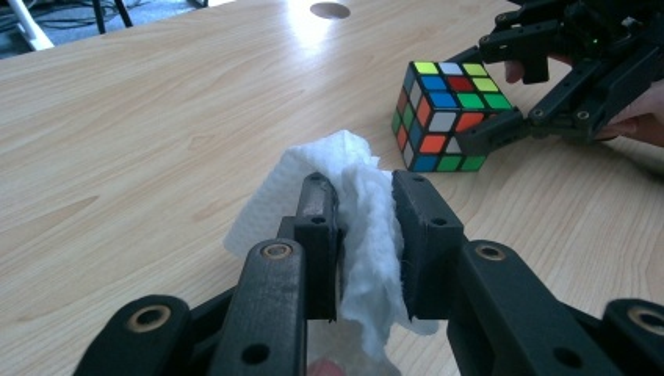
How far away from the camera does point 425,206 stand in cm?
8.4

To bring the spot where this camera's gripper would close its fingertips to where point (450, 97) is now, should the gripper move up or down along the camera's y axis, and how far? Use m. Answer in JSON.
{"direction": "up", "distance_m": 0.065}

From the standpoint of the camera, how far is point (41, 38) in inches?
51.98

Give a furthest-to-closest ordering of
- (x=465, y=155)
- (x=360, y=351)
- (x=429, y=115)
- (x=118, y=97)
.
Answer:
1. (x=118, y=97)
2. (x=465, y=155)
3. (x=429, y=115)
4. (x=360, y=351)

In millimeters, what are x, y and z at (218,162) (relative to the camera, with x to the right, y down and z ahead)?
(-79, -18, 237)

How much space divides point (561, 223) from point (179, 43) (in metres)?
0.36

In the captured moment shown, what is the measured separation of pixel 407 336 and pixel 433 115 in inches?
5.05

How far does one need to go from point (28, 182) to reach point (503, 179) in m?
0.32

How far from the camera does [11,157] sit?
0.730ft

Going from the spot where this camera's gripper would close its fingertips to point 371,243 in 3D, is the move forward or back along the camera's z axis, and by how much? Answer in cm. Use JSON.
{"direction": "back", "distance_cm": 3.4}

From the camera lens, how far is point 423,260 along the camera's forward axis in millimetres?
77

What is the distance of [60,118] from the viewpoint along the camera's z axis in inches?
9.85

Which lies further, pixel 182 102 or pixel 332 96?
pixel 332 96

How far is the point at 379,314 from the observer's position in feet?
0.26

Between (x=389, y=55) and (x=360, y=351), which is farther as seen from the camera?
(x=389, y=55)

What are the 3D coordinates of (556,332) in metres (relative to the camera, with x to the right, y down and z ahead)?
(0.033, 0.021, 0.050)

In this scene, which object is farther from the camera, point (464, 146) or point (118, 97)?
point (118, 97)

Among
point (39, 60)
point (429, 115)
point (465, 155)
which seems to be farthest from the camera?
point (39, 60)

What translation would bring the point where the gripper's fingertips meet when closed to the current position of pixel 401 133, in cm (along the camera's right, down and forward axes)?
(4.3, -4.8, 14.2)

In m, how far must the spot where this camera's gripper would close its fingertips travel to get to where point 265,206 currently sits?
0.04

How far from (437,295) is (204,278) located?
5.53 inches

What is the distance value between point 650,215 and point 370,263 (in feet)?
0.90

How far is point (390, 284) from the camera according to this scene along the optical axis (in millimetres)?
74

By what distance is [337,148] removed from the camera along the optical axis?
0.10m

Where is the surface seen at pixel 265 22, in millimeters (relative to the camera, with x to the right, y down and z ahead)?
(-74, -185, 377)

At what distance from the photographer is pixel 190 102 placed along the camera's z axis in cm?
27.6
